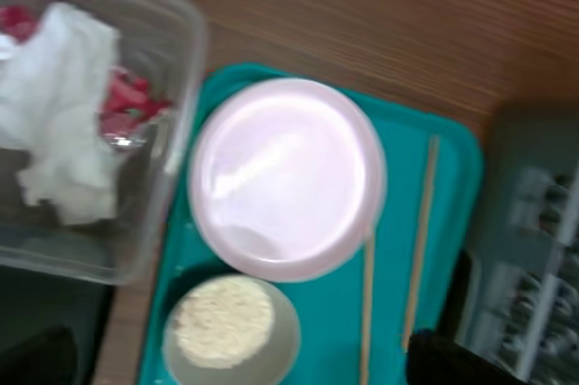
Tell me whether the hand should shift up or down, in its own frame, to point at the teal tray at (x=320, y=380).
down
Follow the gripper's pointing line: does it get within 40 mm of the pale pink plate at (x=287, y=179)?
nope
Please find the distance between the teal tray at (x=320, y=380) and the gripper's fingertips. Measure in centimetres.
~35.8 cm
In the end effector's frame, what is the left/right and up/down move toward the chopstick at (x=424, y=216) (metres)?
0.193 m to the right; 0.111 m down
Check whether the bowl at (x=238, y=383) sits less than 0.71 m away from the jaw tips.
yep
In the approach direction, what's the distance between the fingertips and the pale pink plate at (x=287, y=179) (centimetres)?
~26.7 cm
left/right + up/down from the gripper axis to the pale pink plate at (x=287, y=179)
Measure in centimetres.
4.2 cm to the right; 6.0 cm down
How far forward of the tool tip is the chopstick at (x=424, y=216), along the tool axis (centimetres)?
~28.8 cm
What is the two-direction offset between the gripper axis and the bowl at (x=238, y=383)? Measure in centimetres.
0.4 cm to the left; 23.7 cm down
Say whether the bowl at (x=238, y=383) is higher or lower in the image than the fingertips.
lower
